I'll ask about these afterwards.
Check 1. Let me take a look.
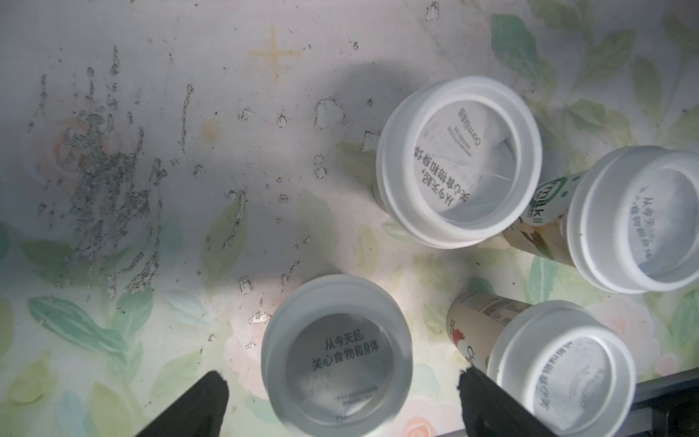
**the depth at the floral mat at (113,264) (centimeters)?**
15.8 centimeters

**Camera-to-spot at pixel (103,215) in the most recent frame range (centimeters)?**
15.4 centimeters

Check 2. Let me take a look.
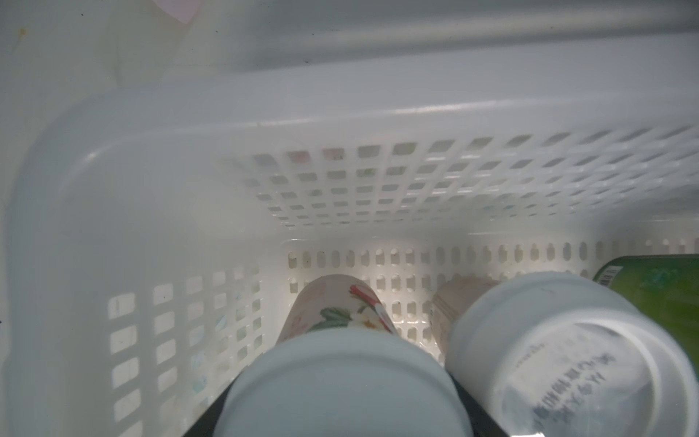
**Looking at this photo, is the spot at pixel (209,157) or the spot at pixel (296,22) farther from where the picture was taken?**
the spot at pixel (296,22)

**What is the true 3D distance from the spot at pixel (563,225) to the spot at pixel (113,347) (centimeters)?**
23.0 centimeters

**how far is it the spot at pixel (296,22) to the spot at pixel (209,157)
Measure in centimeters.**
14.4 centimeters

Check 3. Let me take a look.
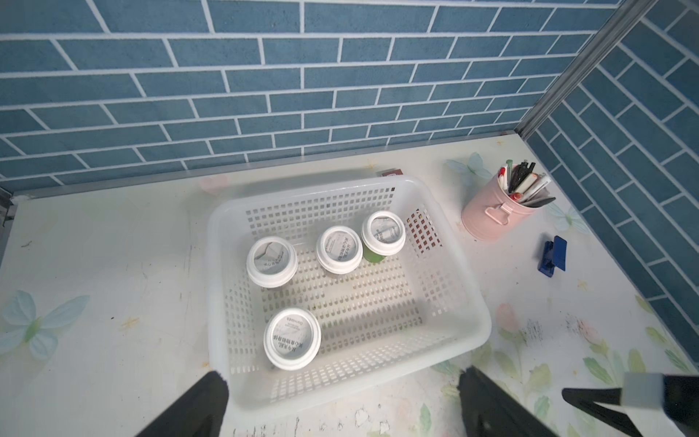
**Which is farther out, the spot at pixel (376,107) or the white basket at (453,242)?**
the spot at pixel (376,107)

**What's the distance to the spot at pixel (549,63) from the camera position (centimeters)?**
55.7 centimeters

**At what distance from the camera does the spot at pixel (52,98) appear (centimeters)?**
35.1 centimeters

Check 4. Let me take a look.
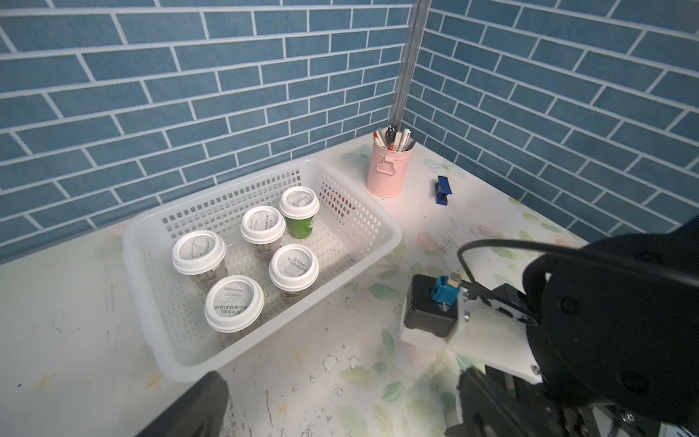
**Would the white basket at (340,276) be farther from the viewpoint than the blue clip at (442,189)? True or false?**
false

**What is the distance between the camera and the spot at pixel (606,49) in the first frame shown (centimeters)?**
18.7 centimeters

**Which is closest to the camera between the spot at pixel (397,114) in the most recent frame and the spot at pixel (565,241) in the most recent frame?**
the spot at pixel (565,241) in the most recent frame

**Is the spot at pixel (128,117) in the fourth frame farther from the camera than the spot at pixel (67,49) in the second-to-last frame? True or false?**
true

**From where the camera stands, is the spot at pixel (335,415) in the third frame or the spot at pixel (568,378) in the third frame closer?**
the spot at pixel (335,415) in the third frame

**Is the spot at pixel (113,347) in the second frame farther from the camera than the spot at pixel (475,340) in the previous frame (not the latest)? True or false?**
false

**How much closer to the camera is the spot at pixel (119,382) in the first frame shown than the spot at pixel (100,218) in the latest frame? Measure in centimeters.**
32.8 centimeters

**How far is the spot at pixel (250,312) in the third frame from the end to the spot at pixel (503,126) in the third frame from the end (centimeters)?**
14.6 centimeters

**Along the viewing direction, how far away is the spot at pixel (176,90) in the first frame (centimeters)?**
15.2 centimeters

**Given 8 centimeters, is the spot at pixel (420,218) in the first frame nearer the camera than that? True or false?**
false

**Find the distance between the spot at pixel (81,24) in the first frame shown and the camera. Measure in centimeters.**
14.3 centimeters

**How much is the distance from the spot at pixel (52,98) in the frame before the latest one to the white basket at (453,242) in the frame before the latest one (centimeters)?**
61.7 centimeters

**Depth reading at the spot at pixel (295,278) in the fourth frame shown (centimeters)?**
34.1 centimeters

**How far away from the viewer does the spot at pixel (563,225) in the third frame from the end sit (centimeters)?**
15.4 centimeters

